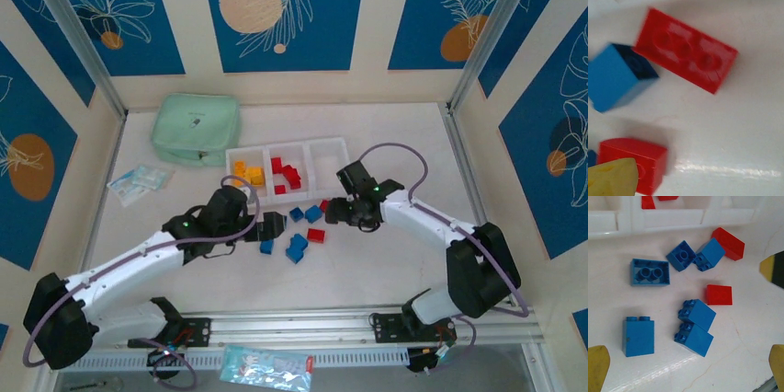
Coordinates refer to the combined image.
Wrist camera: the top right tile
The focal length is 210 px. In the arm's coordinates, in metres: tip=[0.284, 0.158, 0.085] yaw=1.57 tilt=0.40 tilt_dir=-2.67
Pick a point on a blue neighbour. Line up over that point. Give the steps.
Blue neighbour: pixel (612, 76)
Going straight down, the gripper lands at: (730, 130)
Offset right in the image ≈ -0.074 m
Offset up in the image ≈ 0.040 m
Image right, in the arm's axes = (cos(yaw), sin(yaw)) = (cos(1.57), sin(1.57)) = (0.001, 1.000)
Image up, in the arm's axes = (-sin(yaw), cos(yaw)) = (-1.000, 0.001)
Move = offset right * image right + offset up * image up = -0.074 * (0.001, 1.000) + 0.040 * (-1.000, 0.001) = (-0.040, -0.074) m
Goal = tip + move = (0.284, 0.158) + (-0.040, -0.074) = (0.244, 0.084) m
Distance to move = sqrt((-0.040)^2 + (-0.074)^2) = 0.084 m
Lined up before moving (within 0.02 m)? 0.084 >= 0.02, so no
